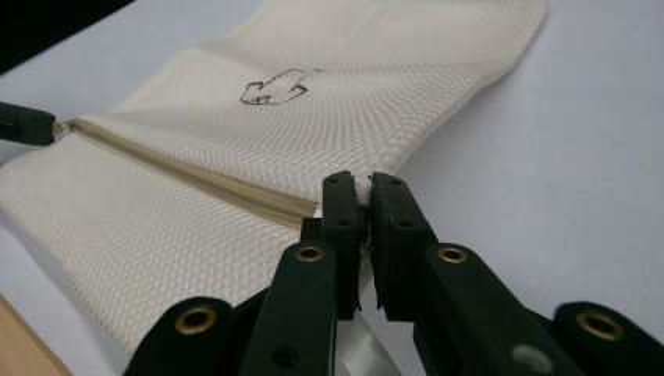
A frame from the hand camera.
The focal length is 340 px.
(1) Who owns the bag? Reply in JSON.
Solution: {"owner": null, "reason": "The photo doesn't show who owns the bag."}
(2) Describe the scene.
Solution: A white mesh bag with a beige zip lies on a pale surface, with a dark outline drawn on its fabric. The black jaws of a gripper reach in from the bottom, close to one end of the zip. A dark object is at the left near the zip's other end, and a strip of something tan shows in the lower left corner.
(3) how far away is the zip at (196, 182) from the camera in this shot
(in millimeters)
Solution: 187 mm or so.
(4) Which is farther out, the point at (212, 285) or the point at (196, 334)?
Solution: Looks like the point at (212, 285).
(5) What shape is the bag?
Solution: The bag is flat and roughly rectangular.
